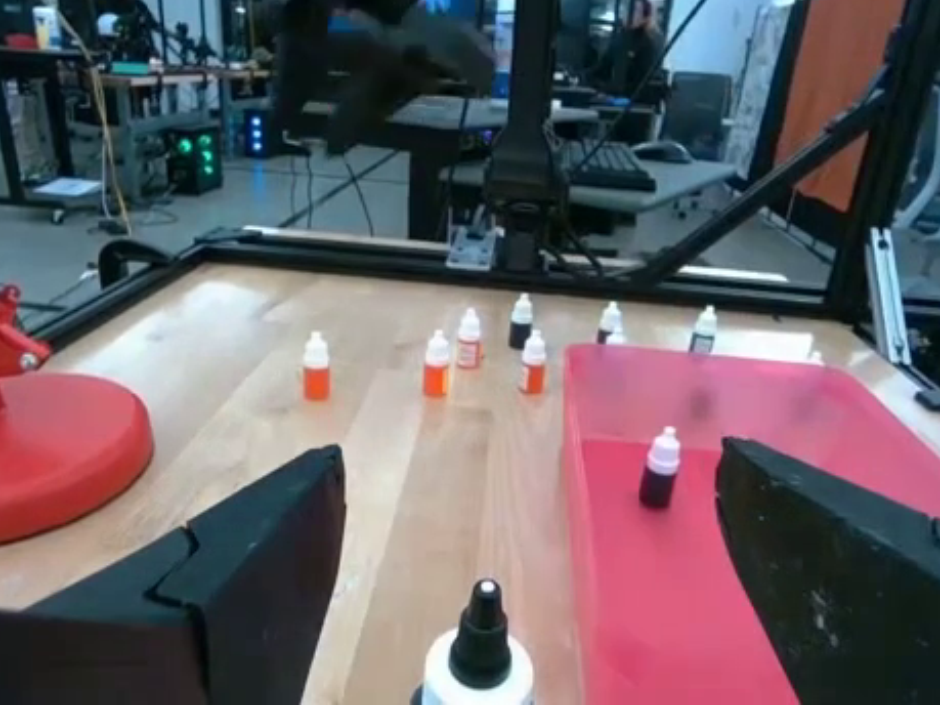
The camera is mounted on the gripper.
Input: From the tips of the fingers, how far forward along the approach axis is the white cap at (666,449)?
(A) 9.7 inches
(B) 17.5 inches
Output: (A) 9.7 inches
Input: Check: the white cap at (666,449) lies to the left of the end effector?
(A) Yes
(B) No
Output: (B) No
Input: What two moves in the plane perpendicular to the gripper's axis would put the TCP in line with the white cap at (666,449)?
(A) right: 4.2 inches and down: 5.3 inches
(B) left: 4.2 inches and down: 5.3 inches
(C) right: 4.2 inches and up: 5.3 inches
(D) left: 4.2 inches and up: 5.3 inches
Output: (A) right: 4.2 inches and down: 5.3 inches
